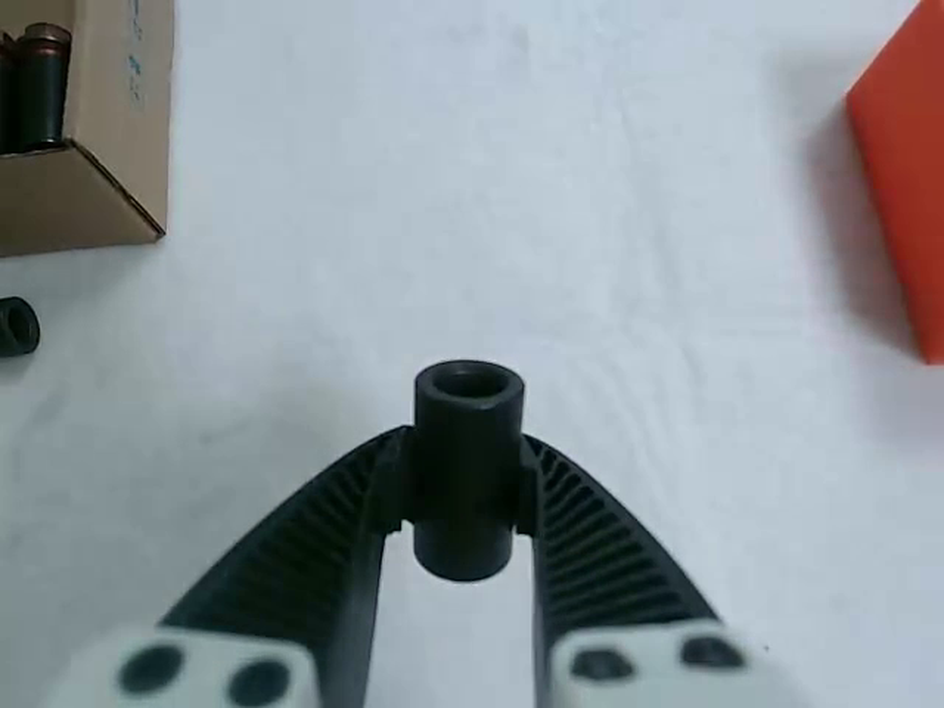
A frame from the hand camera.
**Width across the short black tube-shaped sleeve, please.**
About 0.8 in, judging by the image.

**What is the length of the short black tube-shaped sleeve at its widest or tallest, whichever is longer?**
I'd guess 1.7 in.

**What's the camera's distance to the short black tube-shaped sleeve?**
Estimated at 4.7 in.

